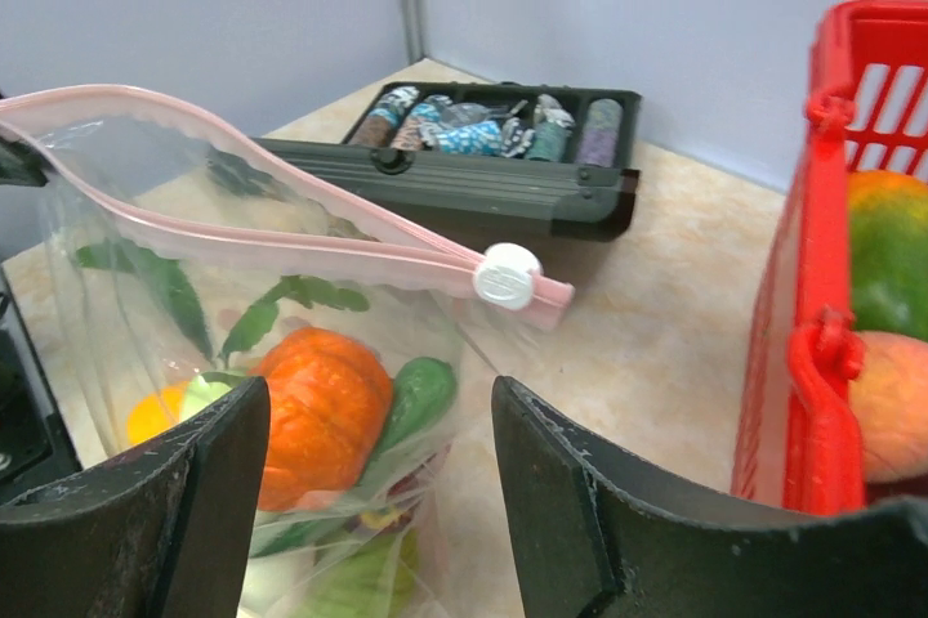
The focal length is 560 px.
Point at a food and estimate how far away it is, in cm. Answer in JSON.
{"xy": [895, 393], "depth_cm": 22.0}
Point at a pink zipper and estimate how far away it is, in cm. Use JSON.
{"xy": [18, 115], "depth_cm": 21.5}
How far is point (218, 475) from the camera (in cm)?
10.2
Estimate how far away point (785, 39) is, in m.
0.543
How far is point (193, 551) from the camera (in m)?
0.089
